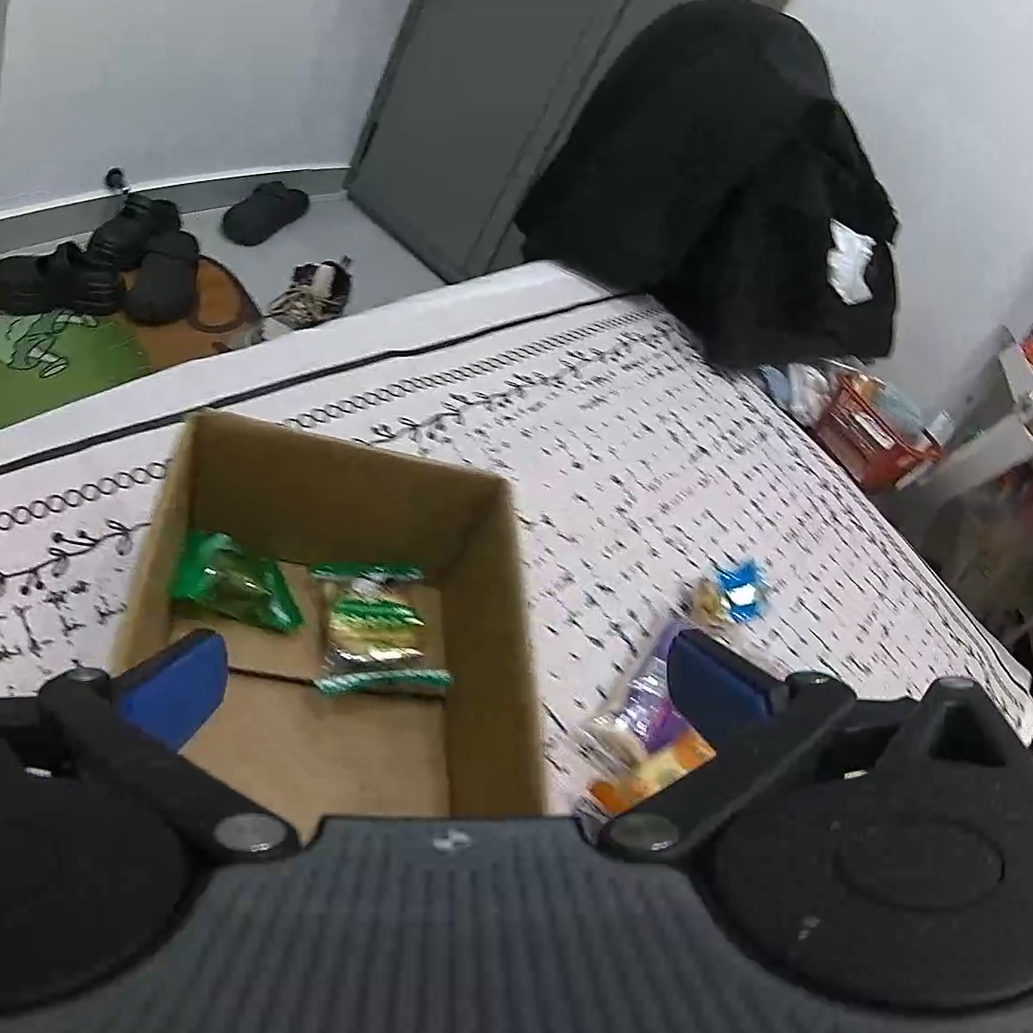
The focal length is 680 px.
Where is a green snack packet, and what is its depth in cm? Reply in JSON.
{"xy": [234, 581], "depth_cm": 28.5}
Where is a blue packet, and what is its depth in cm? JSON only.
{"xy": [741, 586], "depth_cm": 42.7}
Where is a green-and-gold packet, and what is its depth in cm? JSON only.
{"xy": [376, 631], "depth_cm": 30.2}
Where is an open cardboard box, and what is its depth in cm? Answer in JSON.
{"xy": [501, 595], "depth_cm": 28.1}
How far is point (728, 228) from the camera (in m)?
0.573
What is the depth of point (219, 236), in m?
1.266
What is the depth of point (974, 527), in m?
0.755
